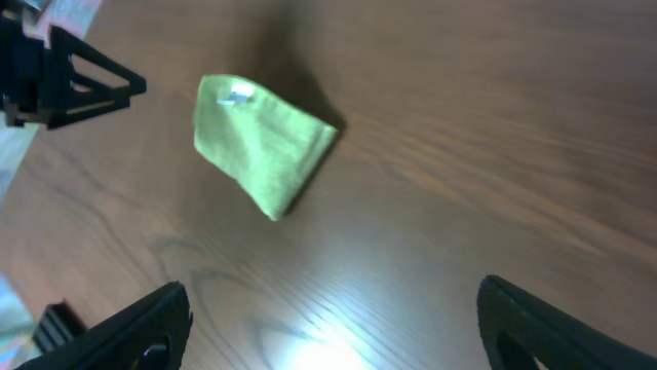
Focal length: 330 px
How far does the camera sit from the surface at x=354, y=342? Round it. approximately 33 centimeters
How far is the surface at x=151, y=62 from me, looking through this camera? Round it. approximately 60 centimeters
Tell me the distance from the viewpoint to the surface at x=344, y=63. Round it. approximately 42 centimeters
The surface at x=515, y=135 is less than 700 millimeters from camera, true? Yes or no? yes
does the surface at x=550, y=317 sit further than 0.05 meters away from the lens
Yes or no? yes
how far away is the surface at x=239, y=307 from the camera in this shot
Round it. approximately 39 centimeters
